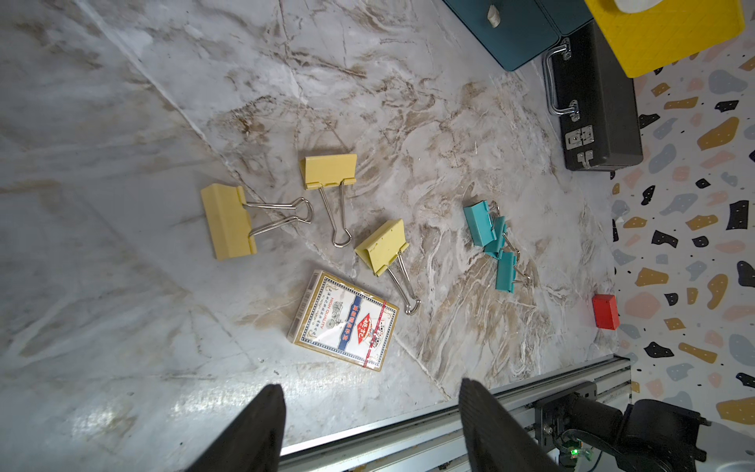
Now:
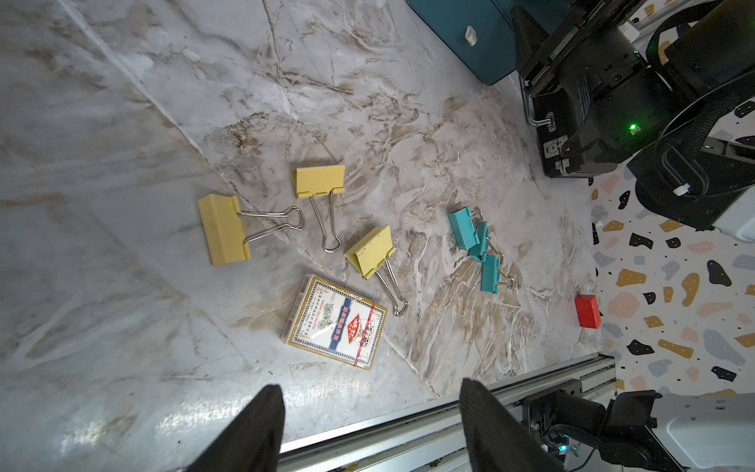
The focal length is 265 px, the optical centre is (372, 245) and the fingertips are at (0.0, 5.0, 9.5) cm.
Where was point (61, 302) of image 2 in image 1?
[56, 297]
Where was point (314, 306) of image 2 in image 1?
[322, 304]
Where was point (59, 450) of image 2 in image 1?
[57, 451]
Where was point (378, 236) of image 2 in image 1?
[390, 230]
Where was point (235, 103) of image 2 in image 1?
[240, 85]
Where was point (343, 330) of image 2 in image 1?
[352, 329]
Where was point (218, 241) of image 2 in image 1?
[221, 234]
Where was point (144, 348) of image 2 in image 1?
[144, 346]
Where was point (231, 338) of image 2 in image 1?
[235, 336]
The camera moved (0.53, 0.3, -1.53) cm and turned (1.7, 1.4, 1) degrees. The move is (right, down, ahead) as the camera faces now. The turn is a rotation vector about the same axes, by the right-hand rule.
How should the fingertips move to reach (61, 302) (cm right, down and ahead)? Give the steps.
In image 1: (56, 297)
Lens distortion: small
Corrected for the turn = (56, 297) rotated by (-1.7, -1.4, -1) degrees = (39, 313)
Shift in x = 39 - 61 = -22 px
Pixels from centre = 39 - 372 = -333 px
Depth = (focal length × move right - pixels from centre × move ahead) / shift = (265 × 0.53 - (-333) × (-1.53)) / (-22) = (140.45 - 509.49) / (-22) = -369.04 / (-22) = 16.8 cm
Right of the camera ≈ -19.8 cm
Down from the camera ≈ 3.4 cm
From the fingertips = (right, down, depth) - fingertips = (-19.8, 3.4, 16.8) - (0.0, 5.0, 9.5) = (-19.8, -1.6, 7.3) cm
Between the fingers? no
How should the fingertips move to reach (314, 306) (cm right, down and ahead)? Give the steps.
In image 1: (322, 304)
Lens distortion: small
Corrected for the turn = (322, 304) rotated by (-1.7, -1.4, -1) degrees = (316, 314)
Shift in y = 314 - 306 = 8 px, too small to triangulate
Depth by eye ≈ 23.1 cm
Right of the camera ≈ -5.0 cm
Down from the camera ≈ 5.0 cm
From the fingertips = (right, down, depth) - fingertips = (-5.0, 5.0, 23.1) - (0.0, 5.0, 9.5) = (-5.0, 0.0, 13.6) cm
Between the fingers? no
